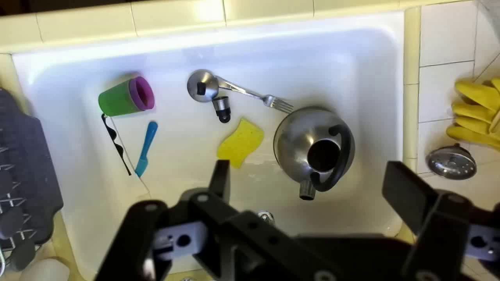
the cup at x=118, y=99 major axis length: 3.6 inches
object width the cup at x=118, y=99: 2.0 inches
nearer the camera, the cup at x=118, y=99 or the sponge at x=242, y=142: the cup
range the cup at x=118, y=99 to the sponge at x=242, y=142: 8.8 inches
